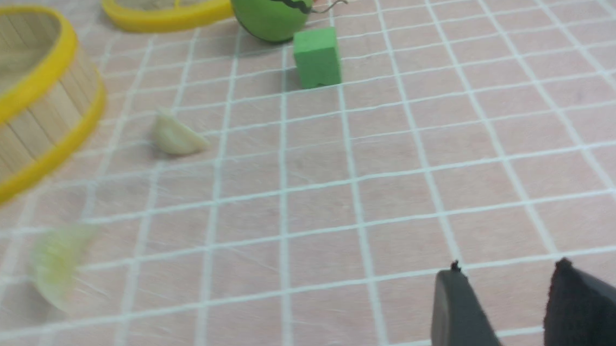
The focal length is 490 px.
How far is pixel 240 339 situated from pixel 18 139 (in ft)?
0.800

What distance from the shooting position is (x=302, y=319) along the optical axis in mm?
258

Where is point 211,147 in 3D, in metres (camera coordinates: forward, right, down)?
(0.384, -0.075, -0.020)

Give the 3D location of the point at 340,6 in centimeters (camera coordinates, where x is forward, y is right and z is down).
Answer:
(52.8, 3.5, -17.7)

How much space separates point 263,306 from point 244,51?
0.961 feet

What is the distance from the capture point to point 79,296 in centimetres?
30.4

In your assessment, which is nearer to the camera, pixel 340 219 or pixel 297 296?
pixel 297 296

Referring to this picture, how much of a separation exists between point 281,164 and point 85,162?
16.9cm

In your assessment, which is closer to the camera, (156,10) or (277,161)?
(277,161)

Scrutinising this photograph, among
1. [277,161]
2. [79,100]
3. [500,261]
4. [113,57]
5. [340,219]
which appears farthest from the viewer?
[113,57]

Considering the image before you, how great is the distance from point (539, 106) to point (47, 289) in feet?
1.128

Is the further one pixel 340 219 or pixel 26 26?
pixel 26 26

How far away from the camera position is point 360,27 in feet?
1.590

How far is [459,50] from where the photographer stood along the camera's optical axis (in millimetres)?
422

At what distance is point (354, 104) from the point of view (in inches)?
15.38

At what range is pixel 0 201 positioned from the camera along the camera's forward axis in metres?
0.381

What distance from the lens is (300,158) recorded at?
0.352m

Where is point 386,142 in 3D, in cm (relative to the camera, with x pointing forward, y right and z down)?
(34.9, 5.6, -2.2)

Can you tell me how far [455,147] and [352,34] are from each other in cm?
19.3

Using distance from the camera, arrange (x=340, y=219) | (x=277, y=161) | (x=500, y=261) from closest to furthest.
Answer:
(x=500, y=261)
(x=340, y=219)
(x=277, y=161)

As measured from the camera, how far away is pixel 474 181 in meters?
0.304

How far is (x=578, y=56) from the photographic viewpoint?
0.385 meters

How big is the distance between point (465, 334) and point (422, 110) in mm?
299
